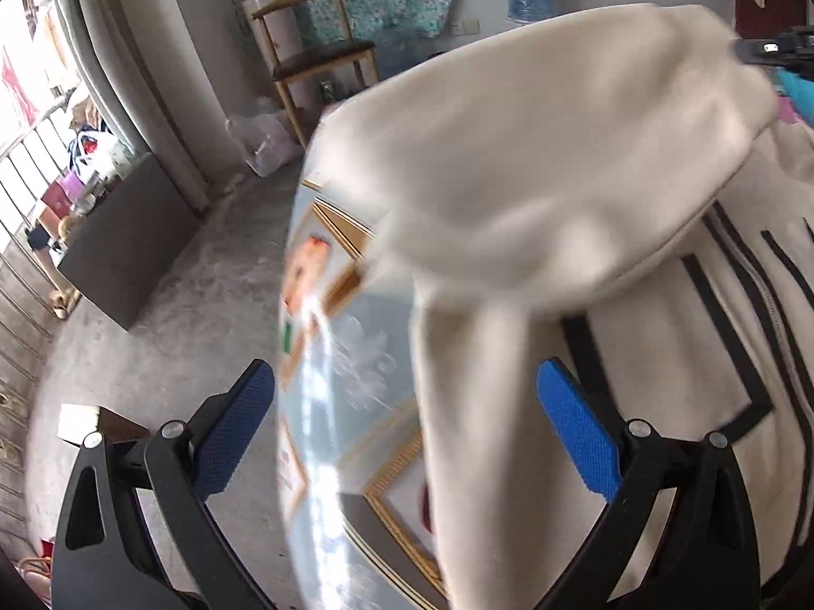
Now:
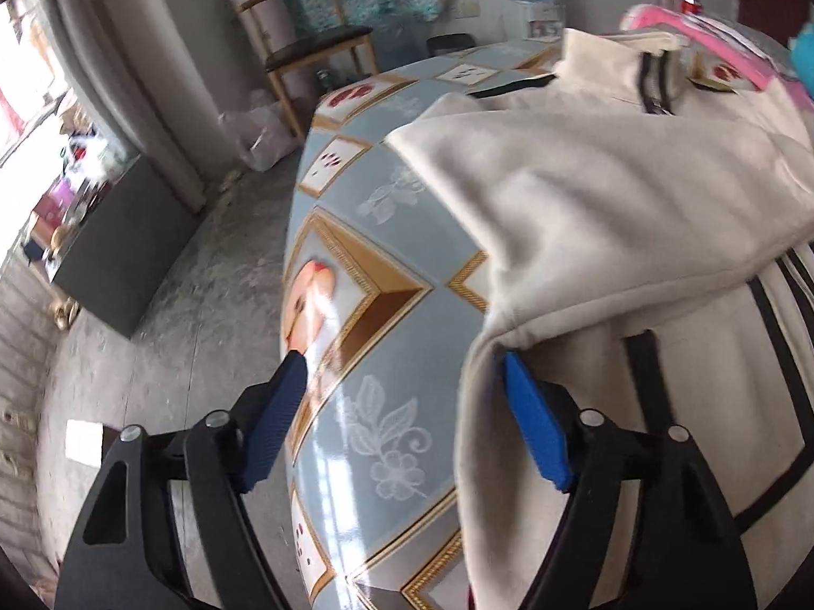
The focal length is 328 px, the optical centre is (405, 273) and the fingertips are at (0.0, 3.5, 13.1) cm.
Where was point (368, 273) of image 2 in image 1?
[356, 245]
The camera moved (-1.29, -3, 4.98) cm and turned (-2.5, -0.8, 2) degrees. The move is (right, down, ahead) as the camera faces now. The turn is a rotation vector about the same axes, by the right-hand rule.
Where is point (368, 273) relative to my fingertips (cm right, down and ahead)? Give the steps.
Same point in image 1: (356, 245)
Lens distortion: small
With the camera's turn undone = (356, 245) rotated by (2.5, 0.8, -2) degrees = (359, 232)
Disparity in y = 232 - 273 = -41 px
Pixels from centre = 232 - 273 = -41 px
Depth = (focal length * move down - pixels from centre * move ahead) / disparity = (328 * (-3) - (-41) * 4.98) / (-41) = (-984 - (-204.18)) / (-41) = -779.82 / (-41) = 19.0 cm
Right of the camera = (x - centre x) * depth / focal length = (368 - 405) * 19.0 / 328 = -2.1 cm
Down from the camera = (y - centre y) * depth / focal length = (273 - 273) * 19.0 / 328 = 0.0 cm
From the fingertips = (right, down, depth) - fingertips = (-2.1, 0.0, 19.0) - (0.0, 3.5, 13.1) = (-2.1, -3.5, 5.9) cm
If I closed now, would that point be between the fingertips? no
